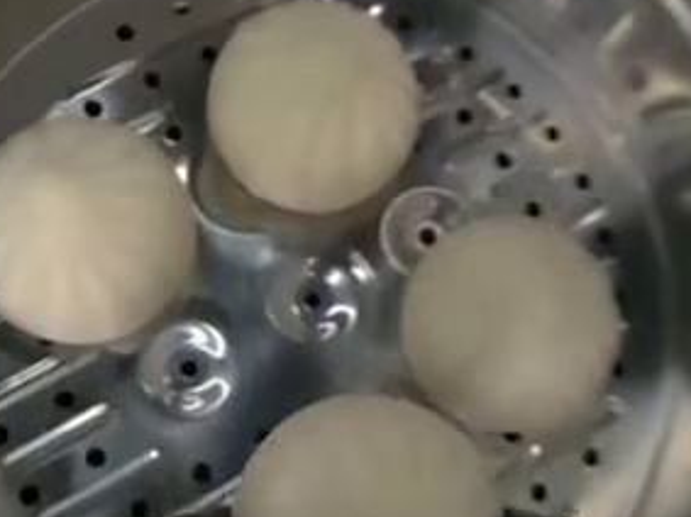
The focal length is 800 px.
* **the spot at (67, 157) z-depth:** 25.0 centimetres.
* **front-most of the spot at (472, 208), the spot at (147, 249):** The spot at (147, 249).
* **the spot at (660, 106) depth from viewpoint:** 28.5 centimetres.
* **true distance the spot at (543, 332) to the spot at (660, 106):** 9.5 centimetres.
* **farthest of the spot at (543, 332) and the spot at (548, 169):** The spot at (548, 169).
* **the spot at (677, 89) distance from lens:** 27.2 centimetres.
